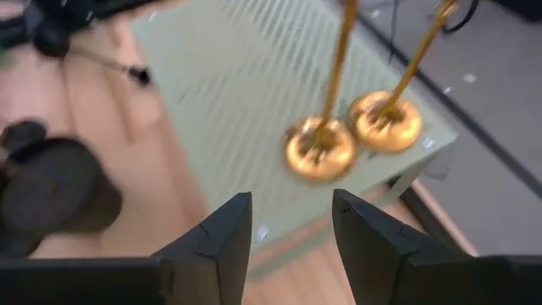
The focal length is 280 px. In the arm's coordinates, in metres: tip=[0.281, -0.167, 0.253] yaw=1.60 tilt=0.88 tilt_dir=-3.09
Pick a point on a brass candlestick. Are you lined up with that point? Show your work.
Brass candlestick: pixel (384, 118)
Spot straight below the gripper: (284, 275)
Offset right in the image ≈ 0.089 m
Offset up in the image ≈ 0.108 m
Image right, in the arm's axes = (cos(yaw), sin(yaw)) = (cos(1.60), sin(1.60)) = (-0.029, 1.000)
Image up, in the arm's axes = (-sin(yaw), cos(yaw)) = (-1.000, -0.029)
Move = offset right · image right + offset up · image up = 0.089 · (-0.029, 1.000) + 0.108 · (-1.000, -0.029) = (-0.111, 0.086) m
Target = tip + move = (0.281, -0.167) + (-0.111, 0.086) = (0.170, -0.081) m
Length of the move = √((-0.111)² + 0.086²) = 0.140 m
Lined up (within 0.02 m)? 0.140 ≥ 0.02, so no
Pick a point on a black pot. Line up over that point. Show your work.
Black pot: pixel (61, 196)
Spot straight below the gripper: (284, 275)
Offset right in the image ≈ -0.252 m
Offset up in the image ≈ 0.073 m
Image right, in the arm's axes = (cos(yaw), sin(yaw)) = (cos(1.60), sin(1.60)) = (-0.029, 1.000)
Image up, in the arm's axes = (-sin(yaw), cos(yaw)) = (-1.000, -0.029)
Move = offset right · image right + offset up · image up = -0.252 · (-0.029, 1.000) + 0.073 · (-1.000, -0.029) = (-0.066, -0.254) m
Target = tip + move = (0.281, -0.167) + (-0.066, -0.254) = (0.215, -0.421) m
Length of the move = √((-0.066)² + (-0.254)²) = 0.262 m
Lined up already (within 0.02 m)? 0.262 ≥ 0.02, so no
